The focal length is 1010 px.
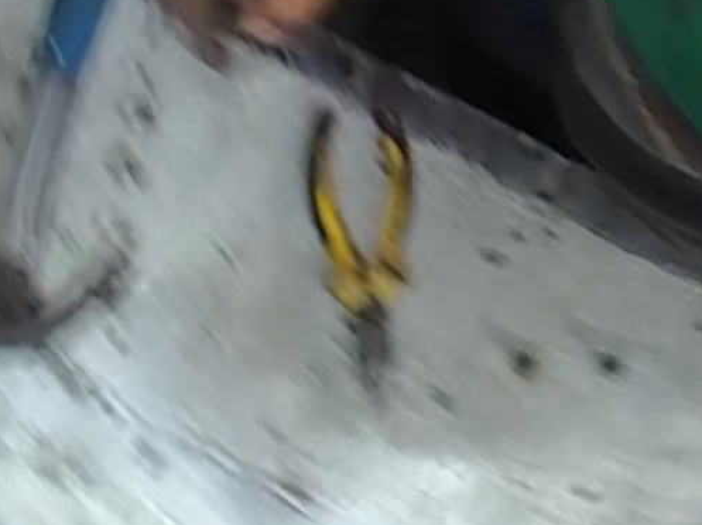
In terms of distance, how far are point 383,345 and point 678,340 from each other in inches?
6.35

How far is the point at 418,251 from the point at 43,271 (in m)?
0.205

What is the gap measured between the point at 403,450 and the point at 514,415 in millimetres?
62

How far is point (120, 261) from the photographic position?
562 millimetres

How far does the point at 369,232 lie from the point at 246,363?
0.097 metres

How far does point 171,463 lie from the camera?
53.8 centimetres

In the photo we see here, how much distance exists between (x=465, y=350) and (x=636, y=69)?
0.716 feet

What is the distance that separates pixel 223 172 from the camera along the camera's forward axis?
57.2 cm

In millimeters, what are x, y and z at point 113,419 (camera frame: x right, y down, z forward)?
(-126, 83, 541)

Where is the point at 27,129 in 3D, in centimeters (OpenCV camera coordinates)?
(-18.0, -7.4, 56.3)

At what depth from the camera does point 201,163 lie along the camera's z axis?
57.3cm

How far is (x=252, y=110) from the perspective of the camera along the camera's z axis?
22.65 inches

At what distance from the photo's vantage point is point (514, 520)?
53.2 cm

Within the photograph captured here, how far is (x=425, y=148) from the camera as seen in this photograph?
0.575 m

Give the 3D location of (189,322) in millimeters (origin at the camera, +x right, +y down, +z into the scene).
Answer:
(-88, 33, 556)

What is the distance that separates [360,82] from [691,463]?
0.277 m

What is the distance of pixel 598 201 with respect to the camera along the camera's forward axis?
1.876 feet

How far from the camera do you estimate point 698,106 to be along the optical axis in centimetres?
34.2
